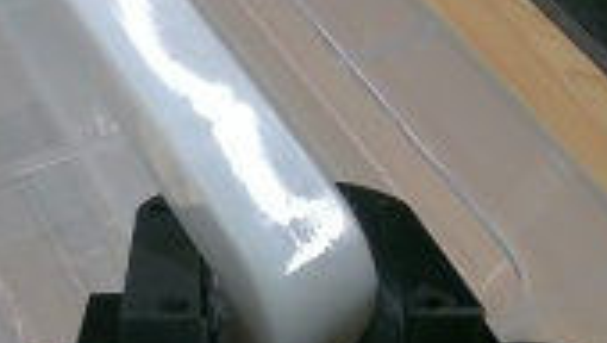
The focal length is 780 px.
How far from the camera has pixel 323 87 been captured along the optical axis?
400 mm

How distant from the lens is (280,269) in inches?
3.28

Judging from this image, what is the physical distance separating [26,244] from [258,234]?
231 mm

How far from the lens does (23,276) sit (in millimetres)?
285

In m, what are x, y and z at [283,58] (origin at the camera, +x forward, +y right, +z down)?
(0.406, -0.011, -0.058)

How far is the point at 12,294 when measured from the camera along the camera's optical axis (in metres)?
0.28

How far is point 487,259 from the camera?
0.36m

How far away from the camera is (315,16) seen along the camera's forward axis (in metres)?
0.43

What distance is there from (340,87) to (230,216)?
321 mm

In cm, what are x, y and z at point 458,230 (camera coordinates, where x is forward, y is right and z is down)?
(36.8, 7.0, 2.7)

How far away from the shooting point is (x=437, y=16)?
1.453ft

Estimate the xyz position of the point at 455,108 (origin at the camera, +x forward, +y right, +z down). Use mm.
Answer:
(408, 75, -31)

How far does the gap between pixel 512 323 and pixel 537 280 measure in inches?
1.06

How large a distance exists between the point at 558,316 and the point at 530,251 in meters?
0.03

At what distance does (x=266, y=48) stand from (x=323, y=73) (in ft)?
0.11

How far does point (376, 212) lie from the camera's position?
9.9 centimetres

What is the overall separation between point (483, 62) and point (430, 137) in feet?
0.20

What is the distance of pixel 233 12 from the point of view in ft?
1.37
